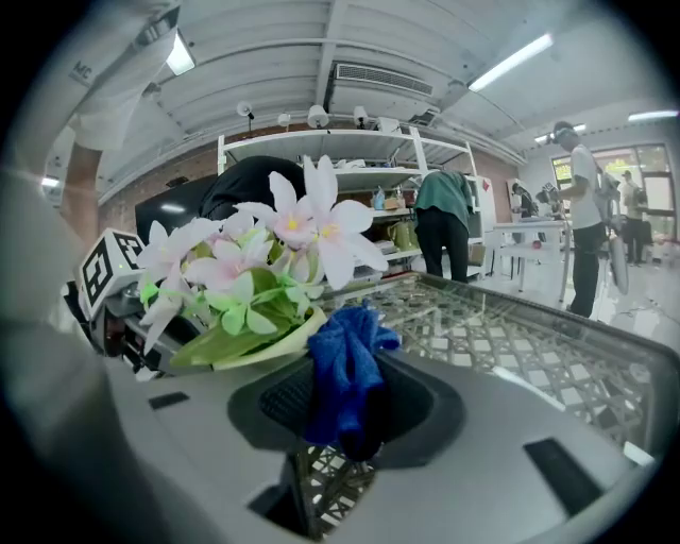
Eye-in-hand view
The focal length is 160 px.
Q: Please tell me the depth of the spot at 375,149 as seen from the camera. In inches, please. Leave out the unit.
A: 63.0
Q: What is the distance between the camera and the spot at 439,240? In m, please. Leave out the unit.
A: 1.029
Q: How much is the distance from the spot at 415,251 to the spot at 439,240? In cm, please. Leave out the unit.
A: 50.7
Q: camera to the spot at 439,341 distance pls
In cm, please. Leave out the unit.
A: 18.9
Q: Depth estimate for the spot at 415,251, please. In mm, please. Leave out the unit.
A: 1533
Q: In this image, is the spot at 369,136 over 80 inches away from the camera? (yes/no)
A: No
